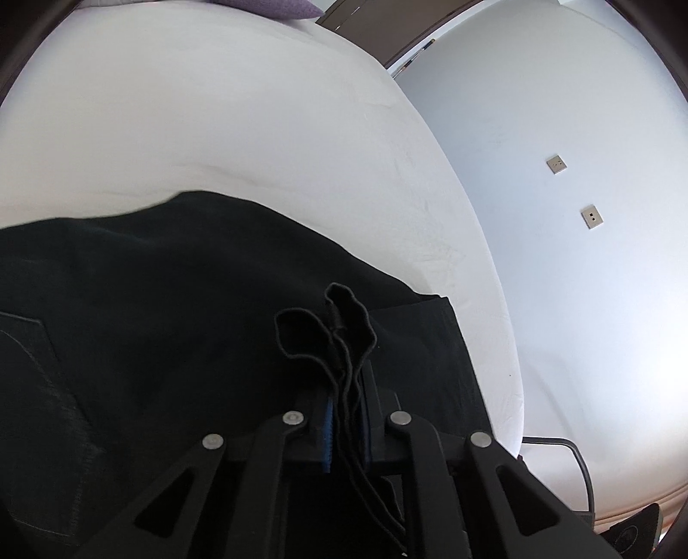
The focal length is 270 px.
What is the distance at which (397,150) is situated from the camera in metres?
0.386

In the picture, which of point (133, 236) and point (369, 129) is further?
point (369, 129)

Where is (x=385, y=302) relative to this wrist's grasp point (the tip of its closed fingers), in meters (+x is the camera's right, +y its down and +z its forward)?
(0.032, -0.031, 0.069)

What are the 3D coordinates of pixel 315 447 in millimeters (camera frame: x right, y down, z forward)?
(-9, 45, 70)

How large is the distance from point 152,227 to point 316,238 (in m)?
0.114

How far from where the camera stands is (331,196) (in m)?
0.234

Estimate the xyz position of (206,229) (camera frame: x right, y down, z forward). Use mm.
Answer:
(-79, -39, 134)

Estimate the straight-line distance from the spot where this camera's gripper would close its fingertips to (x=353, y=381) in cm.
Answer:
3.3

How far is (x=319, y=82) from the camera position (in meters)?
0.346

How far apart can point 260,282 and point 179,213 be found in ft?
0.216

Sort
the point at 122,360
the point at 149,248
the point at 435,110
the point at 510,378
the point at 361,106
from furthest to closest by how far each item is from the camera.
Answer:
the point at 435,110, the point at 361,106, the point at 510,378, the point at 149,248, the point at 122,360

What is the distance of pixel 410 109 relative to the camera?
613 mm

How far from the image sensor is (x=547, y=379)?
0.881 metres

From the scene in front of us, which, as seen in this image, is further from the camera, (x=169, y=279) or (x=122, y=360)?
(x=169, y=279)

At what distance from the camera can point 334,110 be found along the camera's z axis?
320 millimetres

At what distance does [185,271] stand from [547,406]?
135.4cm

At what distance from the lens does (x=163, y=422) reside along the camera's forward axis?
0.087 m

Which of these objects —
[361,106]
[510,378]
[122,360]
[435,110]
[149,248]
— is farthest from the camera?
[435,110]

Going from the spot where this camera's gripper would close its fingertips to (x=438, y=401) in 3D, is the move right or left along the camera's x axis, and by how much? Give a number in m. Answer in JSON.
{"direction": "right", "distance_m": 0.074}

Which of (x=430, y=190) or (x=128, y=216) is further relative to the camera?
(x=430, y=190)

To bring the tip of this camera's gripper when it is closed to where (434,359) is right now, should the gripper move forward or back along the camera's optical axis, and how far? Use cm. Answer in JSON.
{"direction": "forward", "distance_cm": 7.4}

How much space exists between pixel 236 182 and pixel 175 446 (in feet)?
0.577

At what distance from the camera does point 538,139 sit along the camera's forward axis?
906 millimetres

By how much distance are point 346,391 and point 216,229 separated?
11.5cm

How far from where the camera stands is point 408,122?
1.700 ft

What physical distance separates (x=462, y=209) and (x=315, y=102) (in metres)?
0.328

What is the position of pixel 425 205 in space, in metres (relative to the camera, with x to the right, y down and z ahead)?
(0.117, -0.131, 0.351)
